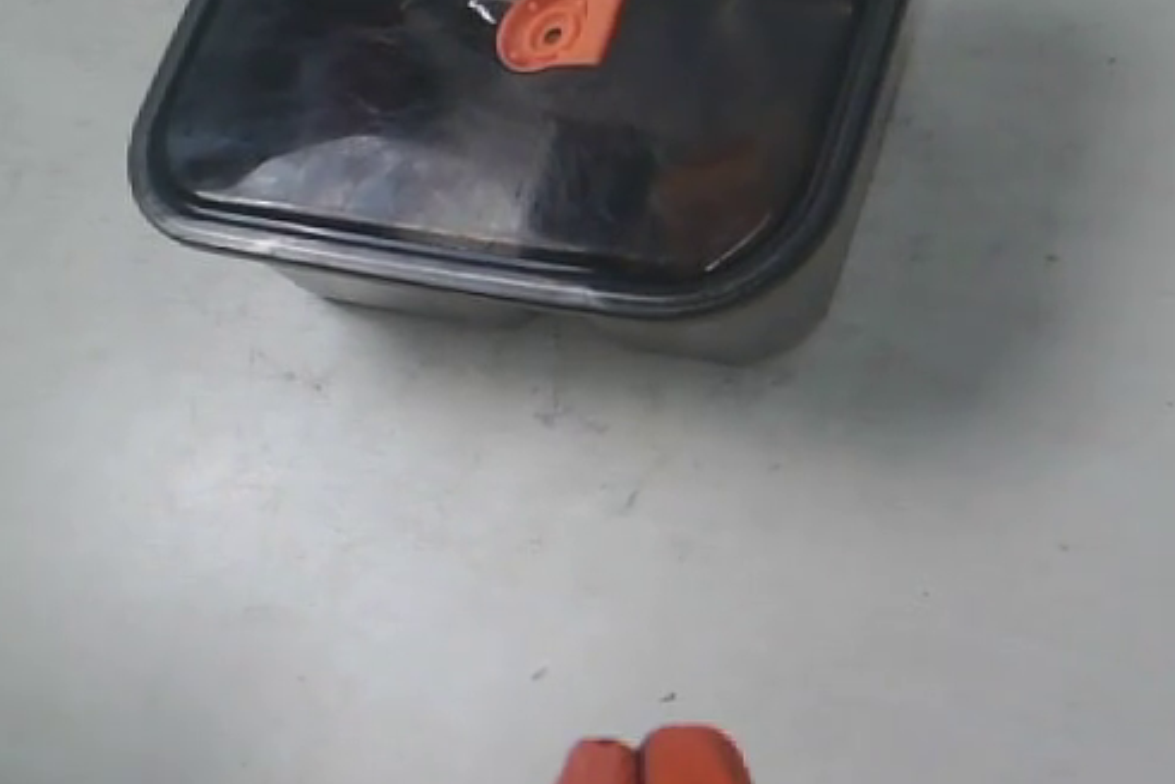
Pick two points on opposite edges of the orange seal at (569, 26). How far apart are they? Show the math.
True span ~ 3.1 cm
Endpoints: (502, 26), (615, 26)
Span in pixels = 615 - 502 = 113 px
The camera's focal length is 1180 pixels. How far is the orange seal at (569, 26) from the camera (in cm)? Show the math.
Distance = focal length * true span / span in pixels = 1180 * 3.1 / 113 = 32.4 cm
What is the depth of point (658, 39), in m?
0.299
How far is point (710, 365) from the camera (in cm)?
34.5
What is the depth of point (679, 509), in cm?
33.4
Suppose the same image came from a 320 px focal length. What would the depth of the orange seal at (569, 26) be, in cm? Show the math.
Distance = focal length * true span / span in pixels = 320 * 3.1 / 113 = 8.8 cm
